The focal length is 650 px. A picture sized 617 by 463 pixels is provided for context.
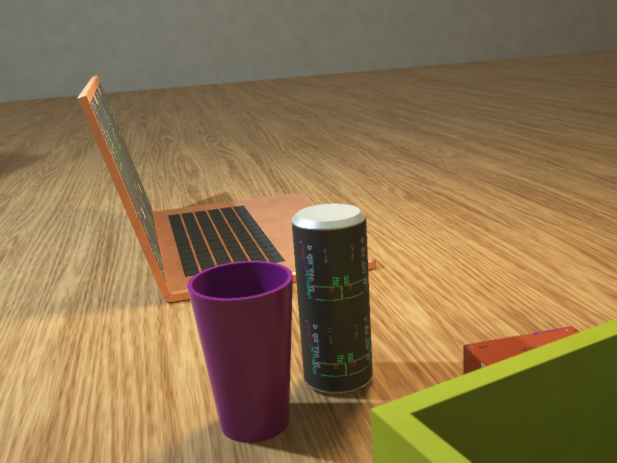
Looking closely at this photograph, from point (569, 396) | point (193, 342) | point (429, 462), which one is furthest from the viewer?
point (193, 342)

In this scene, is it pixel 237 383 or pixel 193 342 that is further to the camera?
pixel 193 342

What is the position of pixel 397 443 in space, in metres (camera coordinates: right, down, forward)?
(0.032, 0.076, 0.236)

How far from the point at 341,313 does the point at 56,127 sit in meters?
1.920

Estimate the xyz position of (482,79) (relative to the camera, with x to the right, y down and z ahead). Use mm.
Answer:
(730, -637, 2745)

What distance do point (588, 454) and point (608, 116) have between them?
4.920ft

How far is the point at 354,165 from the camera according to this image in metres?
1.259

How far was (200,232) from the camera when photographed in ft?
2.805

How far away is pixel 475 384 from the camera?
26.1 centimetres

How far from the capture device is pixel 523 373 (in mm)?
270

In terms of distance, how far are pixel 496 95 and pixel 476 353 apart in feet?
6.061

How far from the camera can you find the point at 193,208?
979 mm

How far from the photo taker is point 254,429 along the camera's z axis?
0.430 metres

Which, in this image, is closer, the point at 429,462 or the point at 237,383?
the point at 429,462

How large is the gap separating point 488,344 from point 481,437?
0.739 feet

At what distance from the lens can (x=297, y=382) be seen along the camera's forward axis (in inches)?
19.84

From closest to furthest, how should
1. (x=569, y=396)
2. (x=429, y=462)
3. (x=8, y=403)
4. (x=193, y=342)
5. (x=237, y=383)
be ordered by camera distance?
(x=429, y=462)
(x=569, y=396)
(x=237, y=383)
(x=8, y=403)
(x=193, y=342)

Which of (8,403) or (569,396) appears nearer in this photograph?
(569,396)

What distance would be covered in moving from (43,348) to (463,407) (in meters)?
0.448

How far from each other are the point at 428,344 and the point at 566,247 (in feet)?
0.953

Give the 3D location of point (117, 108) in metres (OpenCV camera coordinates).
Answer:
(-0.762, -0.489, 2.605)

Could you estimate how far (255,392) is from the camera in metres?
0.419

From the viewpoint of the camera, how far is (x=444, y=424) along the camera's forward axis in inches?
10.05
